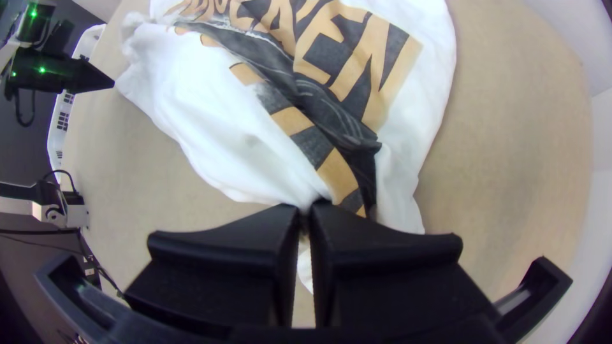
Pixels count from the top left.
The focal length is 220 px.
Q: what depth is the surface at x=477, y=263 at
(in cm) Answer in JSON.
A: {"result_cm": 15.5}
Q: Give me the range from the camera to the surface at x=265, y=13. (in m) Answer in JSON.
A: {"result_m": 0.233}
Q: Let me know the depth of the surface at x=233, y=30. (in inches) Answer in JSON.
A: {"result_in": 8.0}
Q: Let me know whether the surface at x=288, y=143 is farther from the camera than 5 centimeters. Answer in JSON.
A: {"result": true}
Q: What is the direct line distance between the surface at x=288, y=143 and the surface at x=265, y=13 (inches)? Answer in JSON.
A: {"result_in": 8.2}
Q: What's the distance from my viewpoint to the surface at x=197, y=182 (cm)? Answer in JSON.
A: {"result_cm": 22.2}
